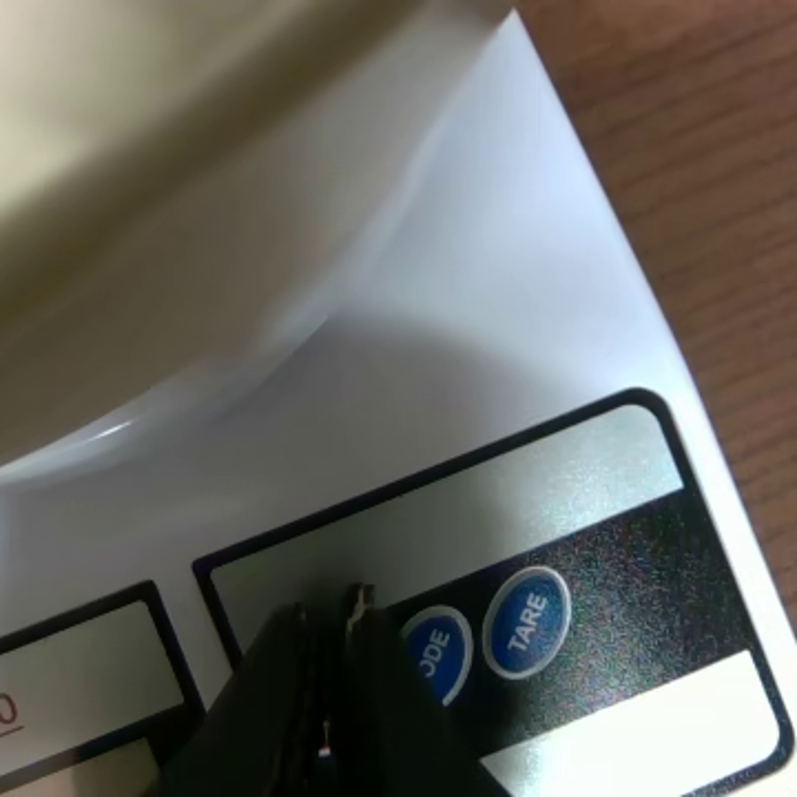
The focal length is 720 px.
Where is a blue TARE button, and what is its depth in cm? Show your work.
Position in the image: (528, 618)
Edge pixels: (526, 567), (526, 676)
Size in pixels = 676 − 567 = 109 px
True size ≈ 1.4 cm
Depth = focal length × true size / size in pixels = 720 × 1.4 / 109 = 9.2 cm
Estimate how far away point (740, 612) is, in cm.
9.6
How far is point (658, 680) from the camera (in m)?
0.10
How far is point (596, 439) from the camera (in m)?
0.10
